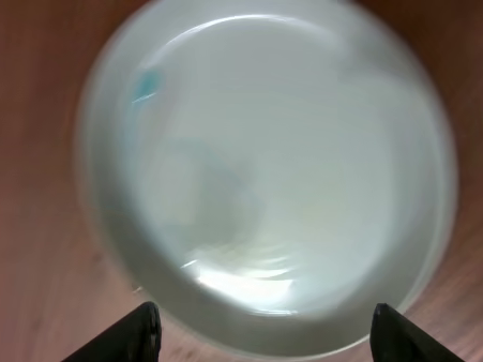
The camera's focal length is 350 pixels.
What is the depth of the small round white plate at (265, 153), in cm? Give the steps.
Actual span ≈ 19.3 cm
Opposite edges: (85, 178), (454, 178)
Apparent span = 454 - 85 = 369 px
Depth = focal length · actual span / apparent span = 350 · 19.3 / 369 = 18.3 cm
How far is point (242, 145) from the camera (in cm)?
18.5
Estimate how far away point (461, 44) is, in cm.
14.1
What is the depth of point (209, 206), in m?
0.202
